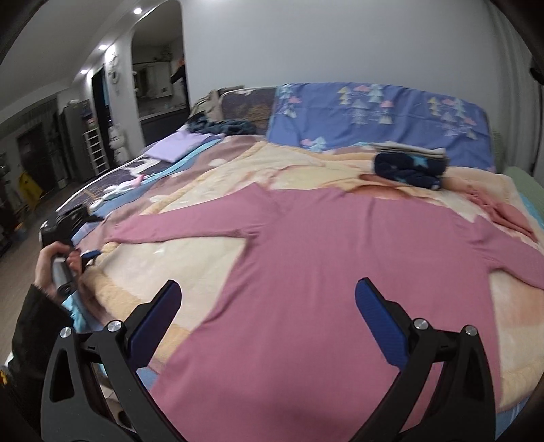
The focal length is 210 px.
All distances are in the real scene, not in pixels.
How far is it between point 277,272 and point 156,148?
0.973m

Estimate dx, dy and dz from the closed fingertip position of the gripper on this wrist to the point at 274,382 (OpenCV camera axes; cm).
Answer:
(0.3, 10.7, 1.7)

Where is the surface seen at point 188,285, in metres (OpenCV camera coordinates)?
(-0.107, 0.086, 0.257)

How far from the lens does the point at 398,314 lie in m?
0.070

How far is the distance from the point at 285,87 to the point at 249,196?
1.150 m

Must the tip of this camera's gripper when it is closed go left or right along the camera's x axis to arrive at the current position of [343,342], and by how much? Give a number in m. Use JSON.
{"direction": "right", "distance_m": 0.073}

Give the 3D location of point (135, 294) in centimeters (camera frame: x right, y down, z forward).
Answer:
(-19.4, 10.7, 24.6)

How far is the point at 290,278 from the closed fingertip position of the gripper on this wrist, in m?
0.131

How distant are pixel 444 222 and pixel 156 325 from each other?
445 millimetres

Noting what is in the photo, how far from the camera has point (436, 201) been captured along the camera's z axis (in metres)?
0.366

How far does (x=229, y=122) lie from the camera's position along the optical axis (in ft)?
4.125

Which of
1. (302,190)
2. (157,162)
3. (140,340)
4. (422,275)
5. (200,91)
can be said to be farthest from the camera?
(200,91)

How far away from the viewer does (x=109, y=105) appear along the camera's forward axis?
2200 mm

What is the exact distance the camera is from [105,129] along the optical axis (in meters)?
2.555

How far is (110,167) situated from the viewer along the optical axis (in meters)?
2.958

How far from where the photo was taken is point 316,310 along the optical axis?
210 mm

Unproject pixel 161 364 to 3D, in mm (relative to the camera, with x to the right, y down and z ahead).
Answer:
(-120, 160, 170)

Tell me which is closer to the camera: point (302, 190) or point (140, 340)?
point (140, 340)

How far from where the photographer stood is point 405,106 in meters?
0.898

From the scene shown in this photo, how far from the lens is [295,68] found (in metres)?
1.176

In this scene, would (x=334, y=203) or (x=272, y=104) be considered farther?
(x=272, y=104)

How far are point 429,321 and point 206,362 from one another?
0.245 metres

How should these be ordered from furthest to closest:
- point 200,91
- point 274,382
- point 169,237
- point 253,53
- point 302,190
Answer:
point 200,91
point 253,53
point 302,190
point 169,237
point 274,382

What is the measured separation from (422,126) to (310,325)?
126.0 cm

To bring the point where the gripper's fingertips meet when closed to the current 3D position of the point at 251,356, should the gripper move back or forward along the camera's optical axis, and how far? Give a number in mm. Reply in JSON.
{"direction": "forward", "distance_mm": 41}

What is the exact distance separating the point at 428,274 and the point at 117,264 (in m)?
0.522

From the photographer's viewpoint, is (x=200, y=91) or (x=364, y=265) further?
(x=200, y=91)
